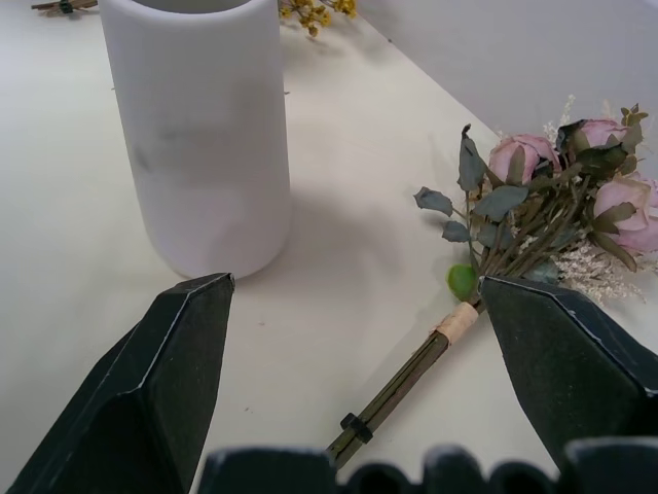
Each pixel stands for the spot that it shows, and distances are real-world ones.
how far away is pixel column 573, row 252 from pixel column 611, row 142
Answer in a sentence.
It comes to 6.5 cm.
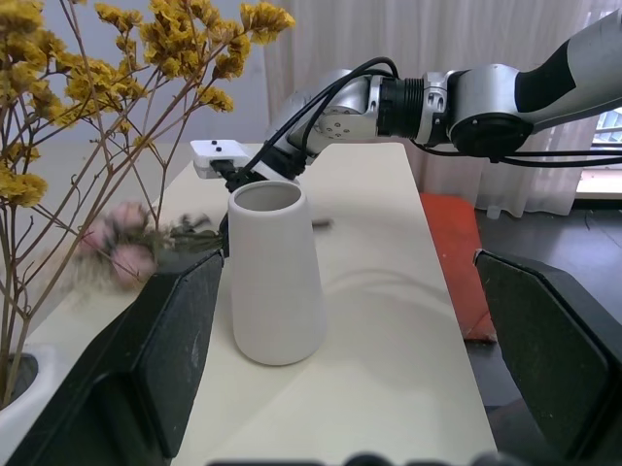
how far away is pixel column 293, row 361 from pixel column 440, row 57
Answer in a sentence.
It comes to 123.6 cm.
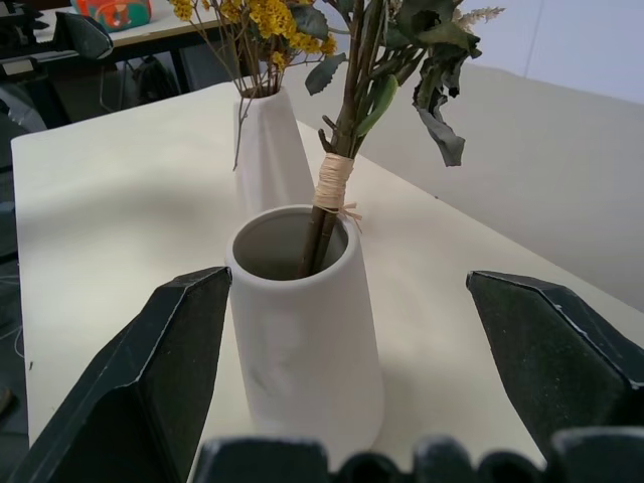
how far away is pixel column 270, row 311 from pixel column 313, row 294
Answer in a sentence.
It comes to 1.9 cm.
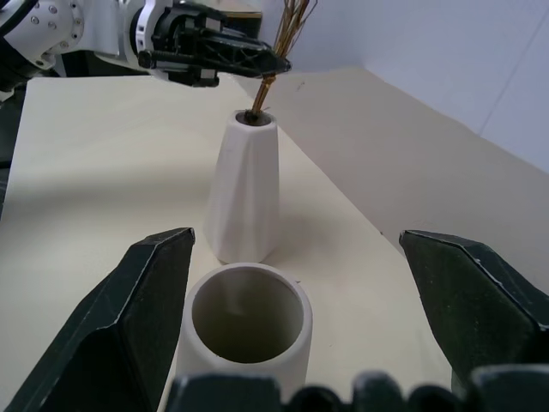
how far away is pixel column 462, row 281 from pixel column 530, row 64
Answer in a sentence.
It comes to 66.7 cm.
